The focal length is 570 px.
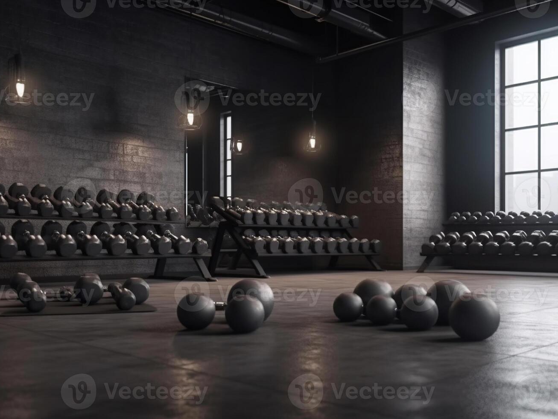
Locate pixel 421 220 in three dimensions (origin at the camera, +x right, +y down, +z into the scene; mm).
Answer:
(2516, 200, 10030)

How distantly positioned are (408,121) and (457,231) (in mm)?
2199

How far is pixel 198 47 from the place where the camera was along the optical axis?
8.74m

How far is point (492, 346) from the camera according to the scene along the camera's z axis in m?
2.50

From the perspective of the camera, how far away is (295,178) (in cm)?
1033

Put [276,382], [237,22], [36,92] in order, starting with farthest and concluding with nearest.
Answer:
[237,22], [36,92], [276,382]

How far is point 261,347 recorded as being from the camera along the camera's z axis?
247 cm

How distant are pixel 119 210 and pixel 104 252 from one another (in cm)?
51

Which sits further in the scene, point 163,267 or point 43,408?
point 163,267

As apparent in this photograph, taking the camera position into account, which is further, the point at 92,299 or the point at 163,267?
the point at 163,267

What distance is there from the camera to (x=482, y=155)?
10.1 m

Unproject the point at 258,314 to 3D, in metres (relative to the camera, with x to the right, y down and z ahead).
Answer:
(-0.10, 0.53, 2.84)

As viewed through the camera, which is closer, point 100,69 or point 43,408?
point 43,408

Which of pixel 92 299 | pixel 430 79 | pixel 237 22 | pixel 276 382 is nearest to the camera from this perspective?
pixel 276 382

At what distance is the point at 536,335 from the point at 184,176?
642 cm

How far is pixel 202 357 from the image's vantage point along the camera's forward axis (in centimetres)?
225

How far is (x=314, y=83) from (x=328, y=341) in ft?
28.1

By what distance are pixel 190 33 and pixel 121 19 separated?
113 cm

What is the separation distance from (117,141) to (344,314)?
542 centimetres

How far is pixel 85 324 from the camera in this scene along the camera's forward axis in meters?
3.14

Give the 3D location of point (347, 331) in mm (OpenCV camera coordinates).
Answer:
(355, 627, 2938)

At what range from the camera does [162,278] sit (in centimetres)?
715

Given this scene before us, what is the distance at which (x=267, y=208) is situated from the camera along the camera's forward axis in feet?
27.9
